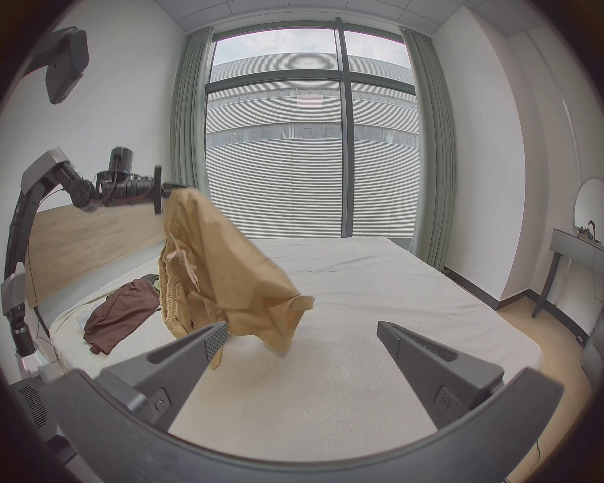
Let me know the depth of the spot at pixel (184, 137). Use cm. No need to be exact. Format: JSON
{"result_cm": 114}
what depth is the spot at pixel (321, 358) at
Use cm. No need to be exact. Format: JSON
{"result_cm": 35}
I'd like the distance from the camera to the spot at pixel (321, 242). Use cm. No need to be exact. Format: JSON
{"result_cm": 134}
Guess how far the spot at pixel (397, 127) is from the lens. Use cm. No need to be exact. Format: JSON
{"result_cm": 125}
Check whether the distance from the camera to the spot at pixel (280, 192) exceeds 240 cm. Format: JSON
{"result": false}
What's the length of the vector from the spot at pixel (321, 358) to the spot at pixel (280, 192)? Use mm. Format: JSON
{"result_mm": 1424}
